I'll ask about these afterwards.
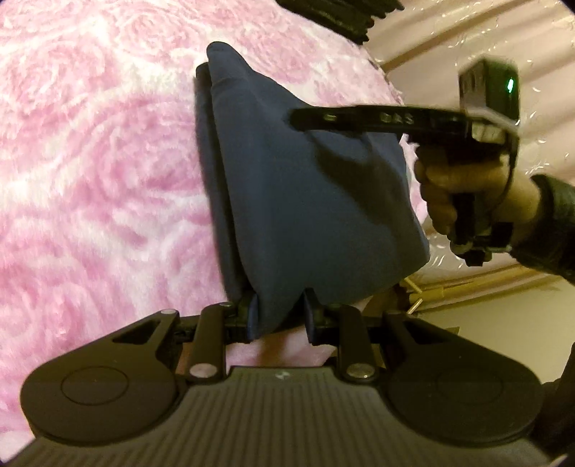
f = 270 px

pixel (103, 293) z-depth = 4.6 inches
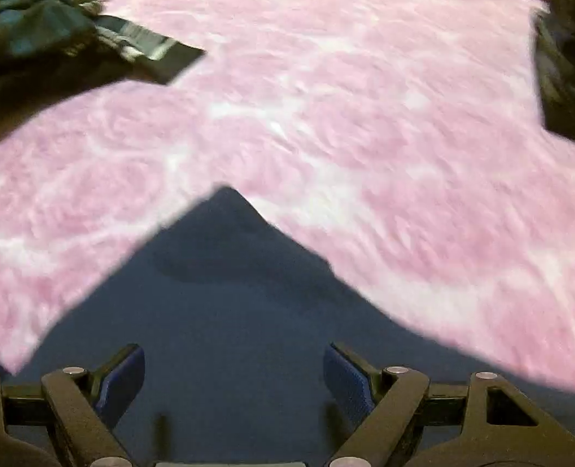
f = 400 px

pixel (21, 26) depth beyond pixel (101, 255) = 3.6 inches
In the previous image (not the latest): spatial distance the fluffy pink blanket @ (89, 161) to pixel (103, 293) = 3.1 inches
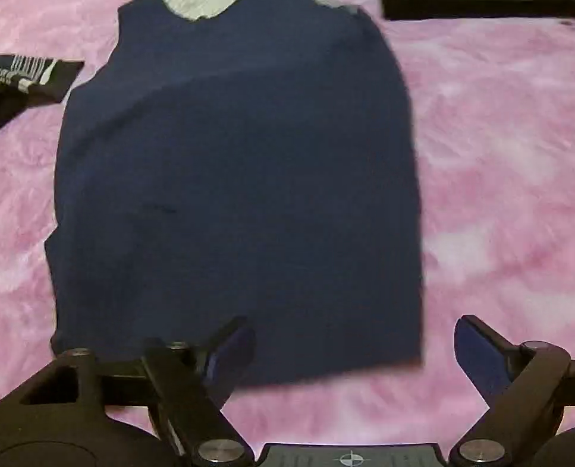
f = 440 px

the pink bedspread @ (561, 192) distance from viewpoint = 14.2 inches
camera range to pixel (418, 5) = 20.6 inches
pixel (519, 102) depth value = 16.8 inches
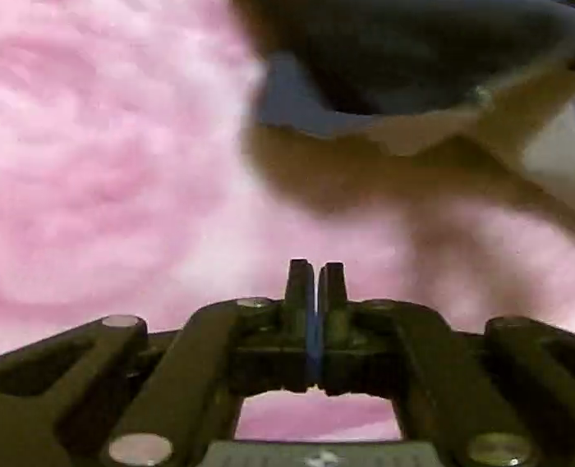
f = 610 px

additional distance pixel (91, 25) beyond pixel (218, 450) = 4.7 inches
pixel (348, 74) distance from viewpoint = 9.2 inches
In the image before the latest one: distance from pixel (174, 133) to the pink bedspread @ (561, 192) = 15.8 inches
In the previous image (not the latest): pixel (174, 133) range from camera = 18.6 inches
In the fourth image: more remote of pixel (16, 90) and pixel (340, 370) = pixel (16, 90)
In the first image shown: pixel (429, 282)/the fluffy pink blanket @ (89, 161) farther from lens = pixel (429, 282)
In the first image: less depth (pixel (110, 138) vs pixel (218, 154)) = pixel (110, 138)
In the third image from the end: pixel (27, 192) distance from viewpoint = 14.8 inches
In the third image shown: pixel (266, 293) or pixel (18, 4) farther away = pixel (18, 4)
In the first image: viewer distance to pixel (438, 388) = 2.0 inches
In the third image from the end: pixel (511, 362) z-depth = 9.8 inches
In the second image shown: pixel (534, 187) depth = 13.9 inches
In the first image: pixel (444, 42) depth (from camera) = 36.7 inches
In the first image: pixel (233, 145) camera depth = 6.7 inches
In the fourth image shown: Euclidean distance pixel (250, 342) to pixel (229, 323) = 0.2 inches
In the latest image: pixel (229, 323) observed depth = 4.0 inches
